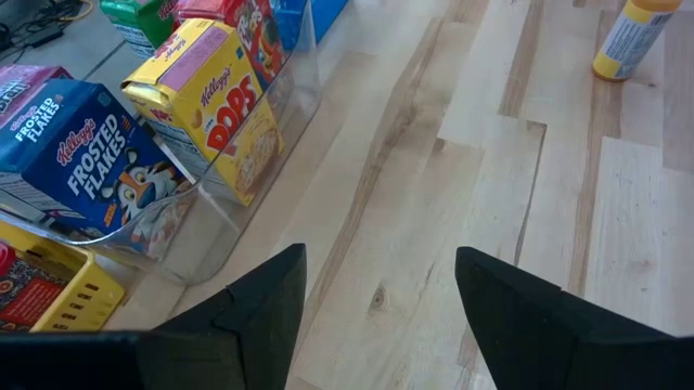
For the fingers to line up with the yellow box located at 193,92, the hand should shift 10.5 cm left.
Aligning the TCP with the yellow-capped bottle requires a shift to the right.
From the hand camera's perspective, the blue box located at 85,167 is offset from the gripper centerline by 0.1 cm up.
Aligning the fingers with the yellow box located at 193,92, as seen in the wrist camera, takes a vertical move of 4.4 cm up.
The side offset from the fingertips to the blue box located at 85,167 works out to 17.2 cm left.
The blue box located at 85,167 lies ahead of the gripper tips, along the gripper axis, by 10.8 cm.
